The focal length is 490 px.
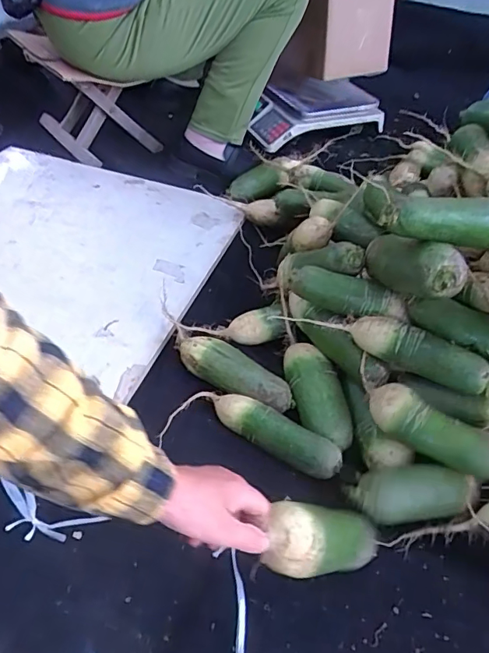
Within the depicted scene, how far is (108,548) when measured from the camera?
548 mm

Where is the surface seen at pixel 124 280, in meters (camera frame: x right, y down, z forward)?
(-0.208, -0.080, 0.854)

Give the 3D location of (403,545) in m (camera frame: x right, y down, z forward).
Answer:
(0.180, 0.247, 0.557)

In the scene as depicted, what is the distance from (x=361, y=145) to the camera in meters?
1.240

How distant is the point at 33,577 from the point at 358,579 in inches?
13.61

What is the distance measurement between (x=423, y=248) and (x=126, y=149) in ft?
3.071

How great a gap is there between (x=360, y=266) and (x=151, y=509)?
1.501ft

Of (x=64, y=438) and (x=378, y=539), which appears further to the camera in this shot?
(x=378, y=539)

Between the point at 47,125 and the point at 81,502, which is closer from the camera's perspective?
the point at 81,502

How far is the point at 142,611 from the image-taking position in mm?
513

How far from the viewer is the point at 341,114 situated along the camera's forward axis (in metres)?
1.209

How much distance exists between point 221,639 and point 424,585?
0.222m

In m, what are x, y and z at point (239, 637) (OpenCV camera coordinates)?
(-0.005, 0.302, 0.480)

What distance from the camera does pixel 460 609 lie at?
513 millimetres

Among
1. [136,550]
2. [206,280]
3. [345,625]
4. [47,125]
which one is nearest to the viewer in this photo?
[345,625]

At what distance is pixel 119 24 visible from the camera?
901 mm

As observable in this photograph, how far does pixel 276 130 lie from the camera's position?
47.13 inches

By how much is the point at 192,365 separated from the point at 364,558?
333 mm

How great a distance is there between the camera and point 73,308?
2.628 ft

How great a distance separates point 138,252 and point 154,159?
0.410 m

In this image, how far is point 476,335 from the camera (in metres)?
0.598

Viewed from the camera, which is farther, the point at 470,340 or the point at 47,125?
the point at 47,125

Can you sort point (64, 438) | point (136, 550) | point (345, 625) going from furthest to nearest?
1. point (136, 550)
2. point (345, 625)
3. point (64, 438)
